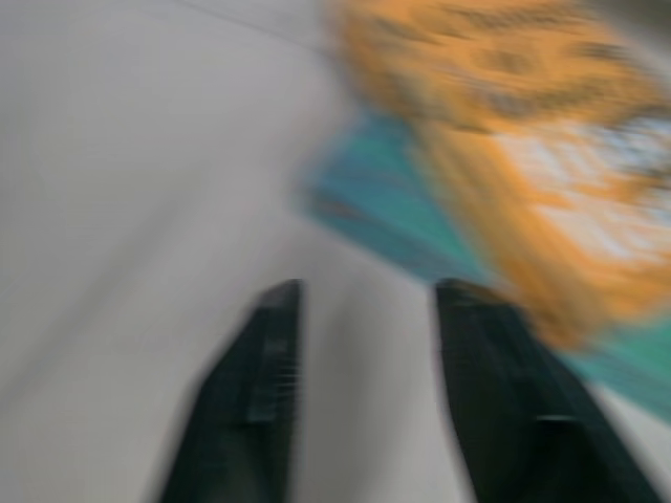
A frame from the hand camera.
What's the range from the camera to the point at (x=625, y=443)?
6.0 cm

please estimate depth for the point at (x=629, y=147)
19.2 cm

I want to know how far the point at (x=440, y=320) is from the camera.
9.0 cm

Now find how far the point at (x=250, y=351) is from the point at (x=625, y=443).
5.8 cm

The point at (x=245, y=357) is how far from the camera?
6.8 cm

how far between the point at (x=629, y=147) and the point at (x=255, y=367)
20.8 cm

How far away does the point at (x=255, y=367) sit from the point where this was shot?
6.7 cm

